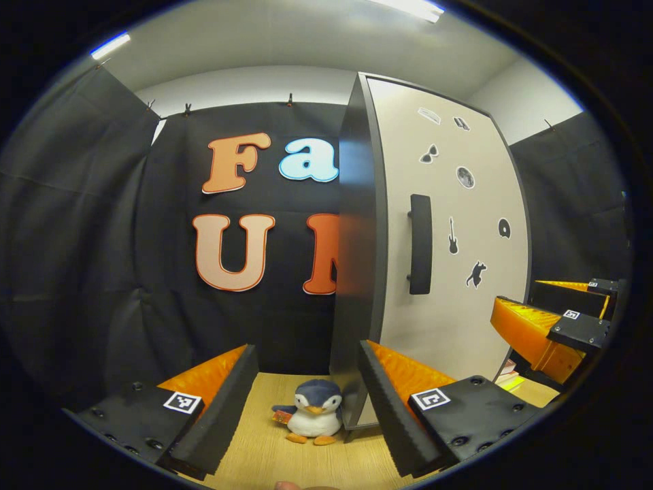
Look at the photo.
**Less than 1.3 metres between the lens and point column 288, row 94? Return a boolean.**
true

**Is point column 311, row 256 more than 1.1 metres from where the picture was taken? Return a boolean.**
false

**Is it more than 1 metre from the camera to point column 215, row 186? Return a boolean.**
false

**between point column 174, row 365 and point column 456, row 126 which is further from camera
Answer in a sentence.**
It's point column 174, row 365.

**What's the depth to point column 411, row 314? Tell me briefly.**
About 0.284 metres from the camera.

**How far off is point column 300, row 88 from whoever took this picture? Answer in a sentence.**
Point column 300, row 88 sits about 0.860 metres away.

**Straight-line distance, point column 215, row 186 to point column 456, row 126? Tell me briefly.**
Best guess: 0.826 metres.

